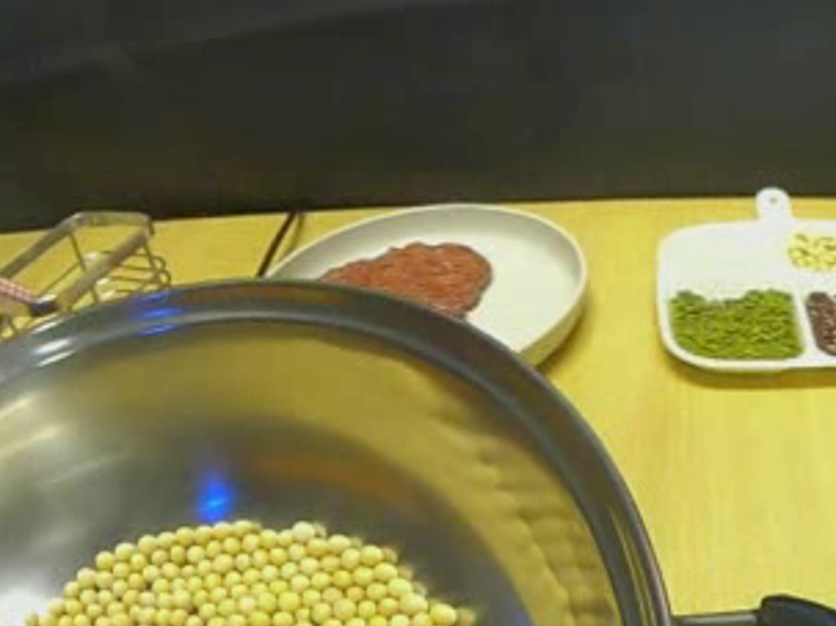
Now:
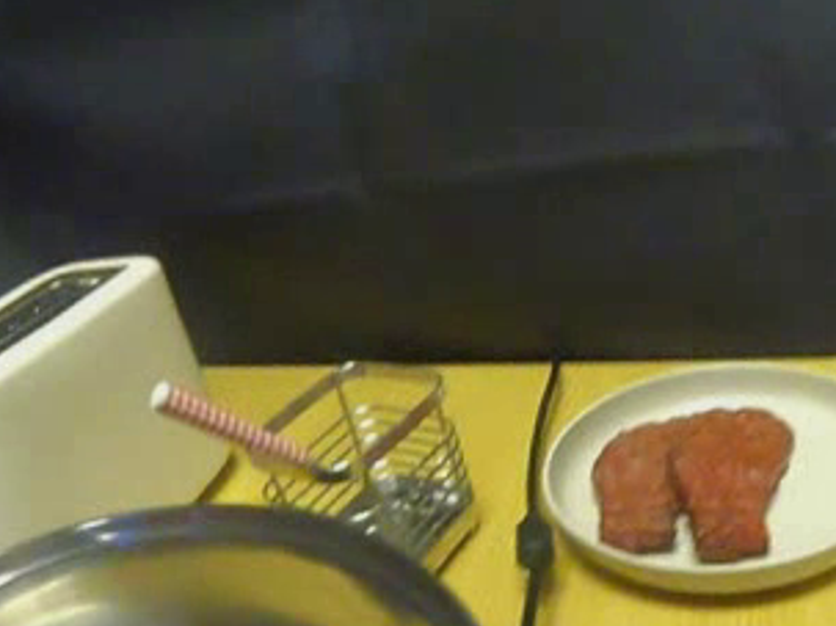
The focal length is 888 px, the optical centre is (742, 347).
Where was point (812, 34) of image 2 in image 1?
out of view
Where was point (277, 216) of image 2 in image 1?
[55, 90]
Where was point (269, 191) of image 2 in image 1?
[48, 68]
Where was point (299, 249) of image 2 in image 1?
[74, 120]
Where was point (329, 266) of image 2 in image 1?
[99, 134]
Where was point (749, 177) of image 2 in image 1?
[466, 34]
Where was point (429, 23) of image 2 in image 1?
out of view
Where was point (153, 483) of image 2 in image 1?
out of view
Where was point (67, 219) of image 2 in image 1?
out of view
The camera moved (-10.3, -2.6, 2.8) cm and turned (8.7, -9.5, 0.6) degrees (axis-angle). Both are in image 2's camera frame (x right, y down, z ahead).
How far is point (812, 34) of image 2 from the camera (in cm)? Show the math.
Same point in image 1: out of view, so can't triangulate
Depth ≈ 55.1 cm
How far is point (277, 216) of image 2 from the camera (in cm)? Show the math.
Same point in image 1: (55, 90)
Lens distortion: too large to triangulate
Depth ≈ 63.0 cm
